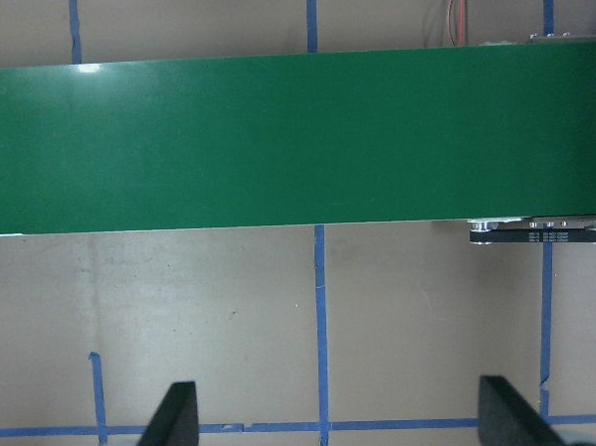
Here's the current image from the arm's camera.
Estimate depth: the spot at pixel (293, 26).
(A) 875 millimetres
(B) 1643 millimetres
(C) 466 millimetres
C
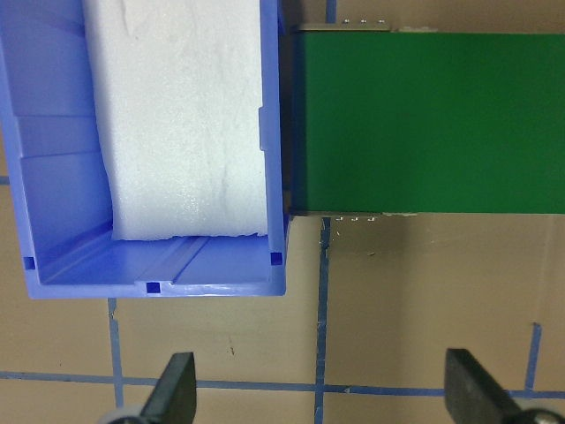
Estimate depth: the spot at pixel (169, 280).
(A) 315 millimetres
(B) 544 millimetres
A
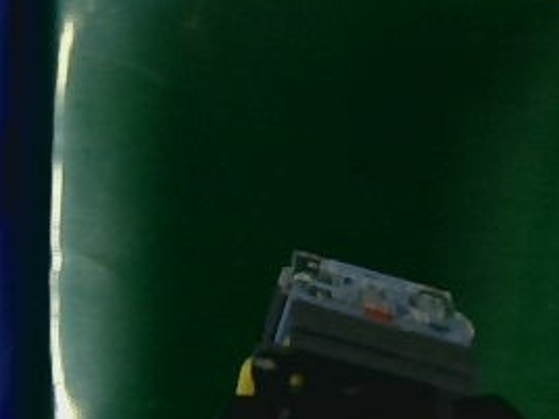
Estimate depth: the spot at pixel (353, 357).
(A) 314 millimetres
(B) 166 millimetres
B
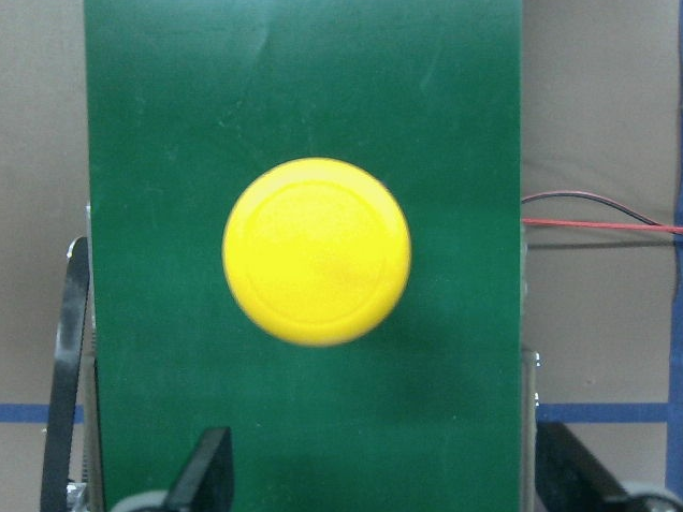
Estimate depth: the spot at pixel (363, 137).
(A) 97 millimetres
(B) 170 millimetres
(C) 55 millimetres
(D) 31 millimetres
B
